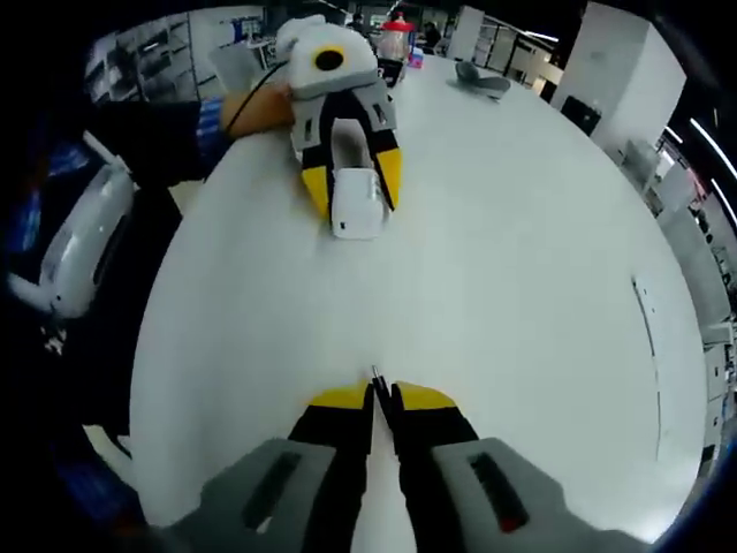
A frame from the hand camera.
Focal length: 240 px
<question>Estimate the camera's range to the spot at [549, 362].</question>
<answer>6 inches</answer>
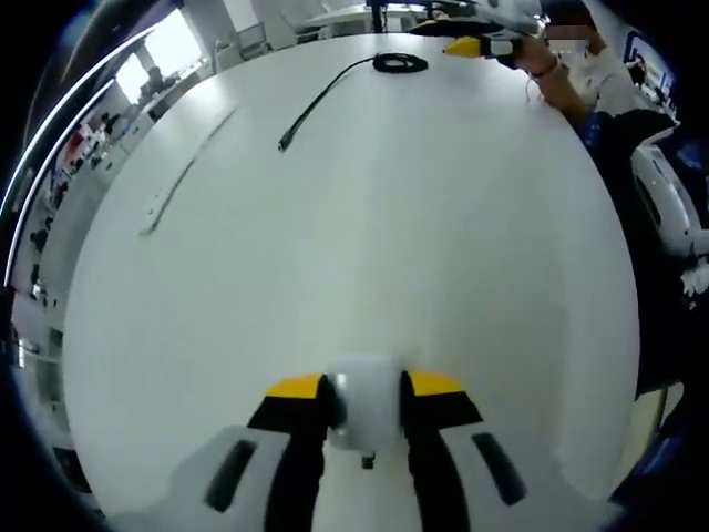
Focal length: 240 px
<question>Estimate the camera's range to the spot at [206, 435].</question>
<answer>5 inches</answer>
